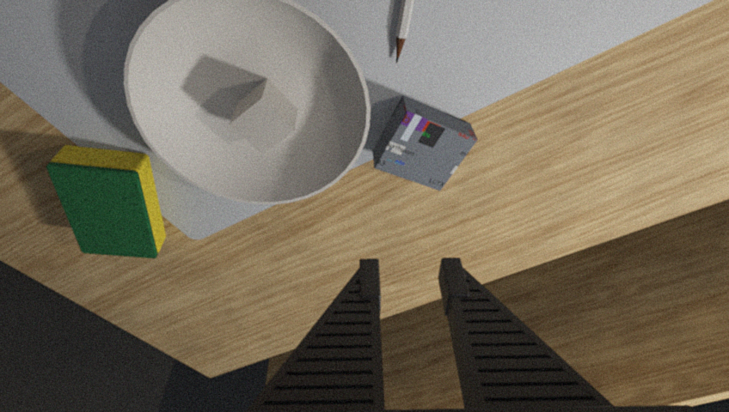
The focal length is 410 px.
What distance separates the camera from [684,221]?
620 millimetres

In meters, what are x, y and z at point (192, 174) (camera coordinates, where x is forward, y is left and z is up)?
(0.367, 0.153, 0.028)

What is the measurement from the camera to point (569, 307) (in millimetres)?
620

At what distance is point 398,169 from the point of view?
0.378m

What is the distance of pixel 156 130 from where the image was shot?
0.341m

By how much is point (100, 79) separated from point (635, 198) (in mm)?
538

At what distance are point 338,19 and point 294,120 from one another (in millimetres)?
86

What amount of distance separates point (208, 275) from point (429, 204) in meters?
0.285

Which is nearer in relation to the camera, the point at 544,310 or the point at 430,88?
the point at 430,88

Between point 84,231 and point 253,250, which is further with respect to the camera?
point 253,250

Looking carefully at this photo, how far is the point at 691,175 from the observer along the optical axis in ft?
1.430

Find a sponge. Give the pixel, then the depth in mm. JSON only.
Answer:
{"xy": [109, 201], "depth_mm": 384}

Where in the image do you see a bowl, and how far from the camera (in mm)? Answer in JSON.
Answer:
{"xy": [223, 65], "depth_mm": 334}

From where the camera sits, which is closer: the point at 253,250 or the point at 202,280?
the point at 253,250

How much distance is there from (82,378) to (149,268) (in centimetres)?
27.8

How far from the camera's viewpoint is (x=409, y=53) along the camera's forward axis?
33.8cm

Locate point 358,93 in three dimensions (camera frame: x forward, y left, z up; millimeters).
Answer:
(326, 5, 89)

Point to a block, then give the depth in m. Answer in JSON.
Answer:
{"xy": [265, 117], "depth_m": 0.326}

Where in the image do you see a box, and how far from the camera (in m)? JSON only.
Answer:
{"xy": [423, 144], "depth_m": 0.361}

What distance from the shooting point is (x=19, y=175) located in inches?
15.84

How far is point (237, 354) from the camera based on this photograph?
639mm
